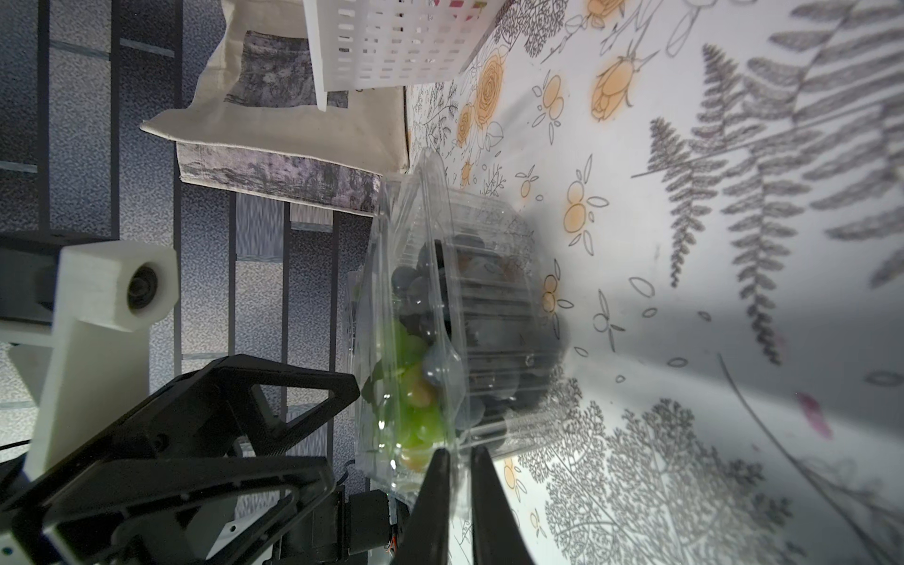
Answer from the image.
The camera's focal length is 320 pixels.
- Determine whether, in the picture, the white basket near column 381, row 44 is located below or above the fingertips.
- Above
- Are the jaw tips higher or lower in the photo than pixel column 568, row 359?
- Lower
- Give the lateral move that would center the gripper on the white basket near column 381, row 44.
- 1.9 in left
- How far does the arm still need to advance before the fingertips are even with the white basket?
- Approximately 6.7 in
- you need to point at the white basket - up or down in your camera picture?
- Up
